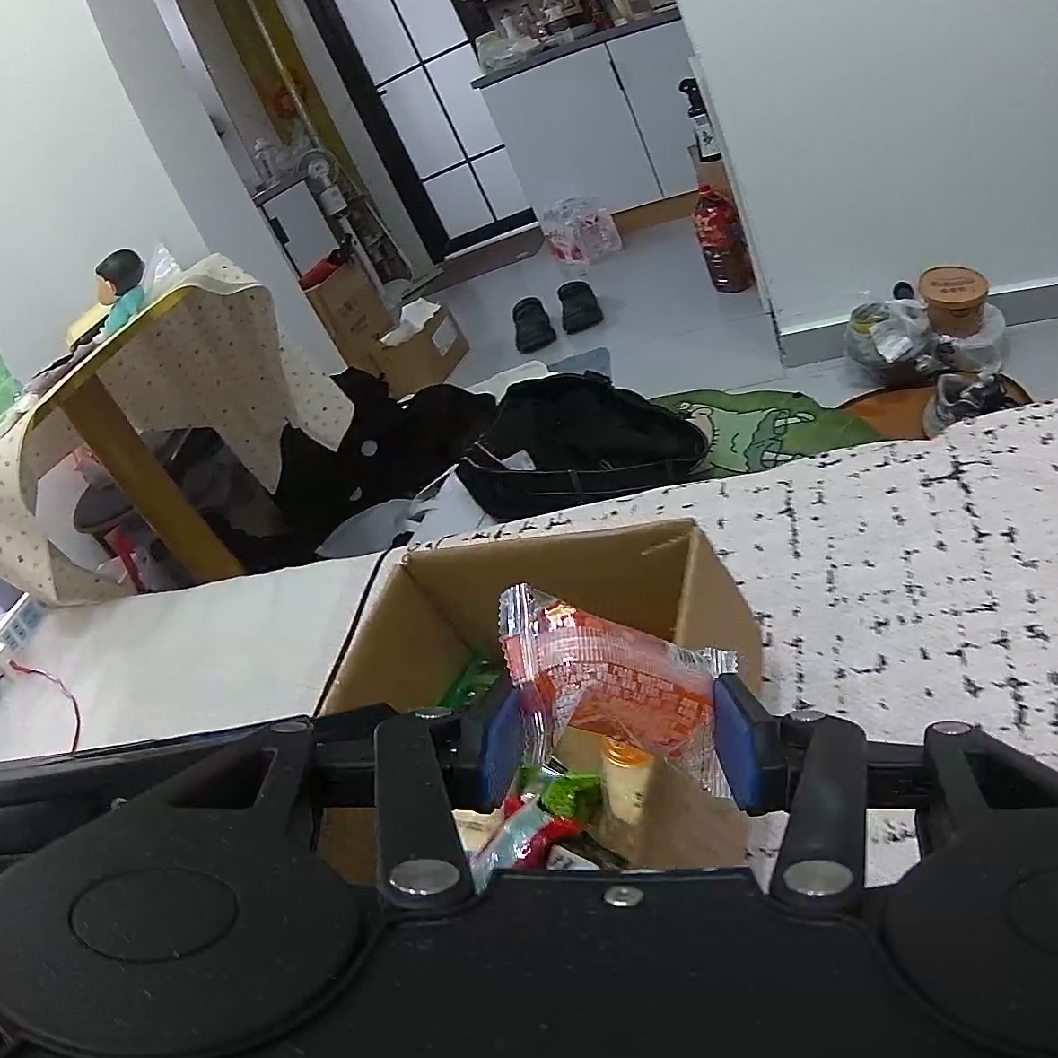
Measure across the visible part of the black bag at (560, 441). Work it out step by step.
Actual size ≈ 38.2 cm
Endpoints: (460, 464), (678, 415)
Apparent size = √((678 − 460)² + (464 − 415)²) = 223 px
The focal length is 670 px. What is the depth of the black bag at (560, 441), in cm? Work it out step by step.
Distance = focal length × actual size / apparent size = 670 × 38.2 / 223 = 114.8 cm
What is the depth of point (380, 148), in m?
2.583
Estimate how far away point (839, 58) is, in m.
0.923
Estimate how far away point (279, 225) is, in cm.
216.6
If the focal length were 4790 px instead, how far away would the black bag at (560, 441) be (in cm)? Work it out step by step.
Distance = focal length × actual size / apparent size = 4790 × 38.2 / 223 = 820.5 cm
